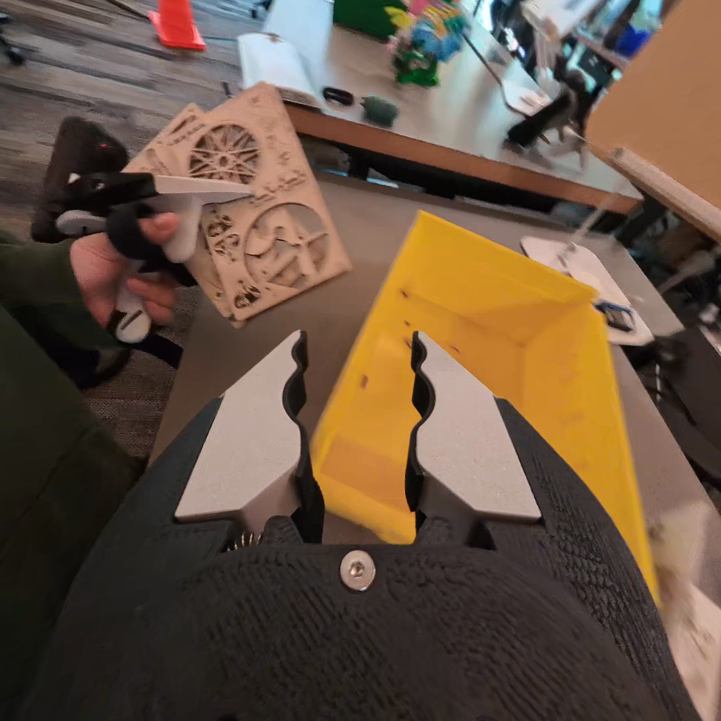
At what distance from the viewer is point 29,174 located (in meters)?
1.275

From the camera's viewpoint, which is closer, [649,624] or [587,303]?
[649,624]

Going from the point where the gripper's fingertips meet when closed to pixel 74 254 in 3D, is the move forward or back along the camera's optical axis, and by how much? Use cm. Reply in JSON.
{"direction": "forward", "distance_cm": 5.7}

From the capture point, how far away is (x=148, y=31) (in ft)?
7.345

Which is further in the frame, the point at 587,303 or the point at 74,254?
the point at 587,303

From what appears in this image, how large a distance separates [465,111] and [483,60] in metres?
0.513

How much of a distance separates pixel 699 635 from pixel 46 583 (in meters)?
0.478

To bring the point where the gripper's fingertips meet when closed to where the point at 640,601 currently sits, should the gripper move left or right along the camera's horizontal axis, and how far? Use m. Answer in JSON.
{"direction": "right", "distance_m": 0.046}

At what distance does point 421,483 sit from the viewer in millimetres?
71

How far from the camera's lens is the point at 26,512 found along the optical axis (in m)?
0.173

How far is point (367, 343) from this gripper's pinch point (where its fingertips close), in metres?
0.098

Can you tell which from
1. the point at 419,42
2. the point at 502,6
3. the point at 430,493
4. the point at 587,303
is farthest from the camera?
the point at 502,6

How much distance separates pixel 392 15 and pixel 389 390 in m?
0.653

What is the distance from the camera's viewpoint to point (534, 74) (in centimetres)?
230.7

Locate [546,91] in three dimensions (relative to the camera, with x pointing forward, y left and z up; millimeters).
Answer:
(557, -342, 496)

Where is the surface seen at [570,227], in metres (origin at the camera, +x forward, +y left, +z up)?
(0.614, -0.425, 0.271)

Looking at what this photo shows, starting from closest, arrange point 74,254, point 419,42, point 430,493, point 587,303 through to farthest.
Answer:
point 430,493 → point 74,254 → point 587,303 → point 419,42

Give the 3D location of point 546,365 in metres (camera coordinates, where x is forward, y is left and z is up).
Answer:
(0.342, -0.210, -0.006)

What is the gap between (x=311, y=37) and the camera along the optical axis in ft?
2.048

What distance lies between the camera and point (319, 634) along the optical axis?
4.3 centimetres

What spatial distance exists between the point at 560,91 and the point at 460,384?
2.377ft

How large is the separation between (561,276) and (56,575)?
0.476 meters

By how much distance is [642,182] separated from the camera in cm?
38.6

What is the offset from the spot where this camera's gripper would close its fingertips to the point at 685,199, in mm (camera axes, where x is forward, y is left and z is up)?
(204, -384, 176)

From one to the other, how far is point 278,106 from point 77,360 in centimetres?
26.2

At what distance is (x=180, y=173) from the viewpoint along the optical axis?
24.0cm

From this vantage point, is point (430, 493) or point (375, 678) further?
point (430, 493)
